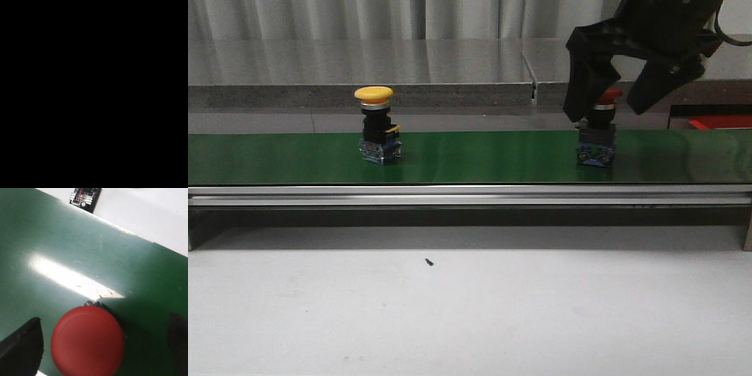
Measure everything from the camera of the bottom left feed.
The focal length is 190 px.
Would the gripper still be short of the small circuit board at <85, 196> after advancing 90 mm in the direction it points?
yes

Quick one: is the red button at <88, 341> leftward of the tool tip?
yes

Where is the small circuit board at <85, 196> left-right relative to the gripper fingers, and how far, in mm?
left: 27 mm

